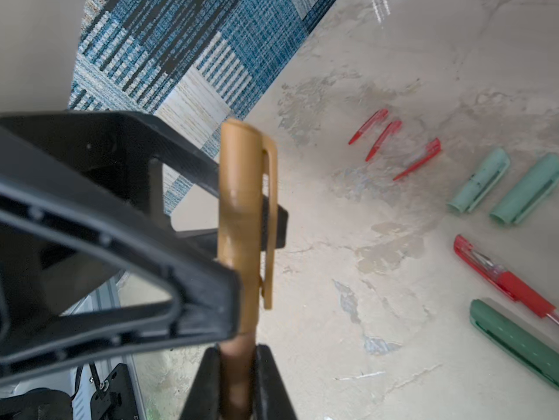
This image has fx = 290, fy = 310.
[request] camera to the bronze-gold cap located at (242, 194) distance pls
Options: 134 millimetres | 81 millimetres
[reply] 81 millimetres
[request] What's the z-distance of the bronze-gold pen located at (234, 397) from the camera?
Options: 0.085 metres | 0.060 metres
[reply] 0.085 metres
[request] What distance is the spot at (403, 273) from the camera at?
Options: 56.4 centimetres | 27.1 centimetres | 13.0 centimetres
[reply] 27.1 centimetres
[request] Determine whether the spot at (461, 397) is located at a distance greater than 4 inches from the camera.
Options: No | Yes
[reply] Yes
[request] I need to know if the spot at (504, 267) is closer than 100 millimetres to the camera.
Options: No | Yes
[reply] No
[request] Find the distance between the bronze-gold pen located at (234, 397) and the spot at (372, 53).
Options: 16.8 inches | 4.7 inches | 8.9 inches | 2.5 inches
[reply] 16.8 inches
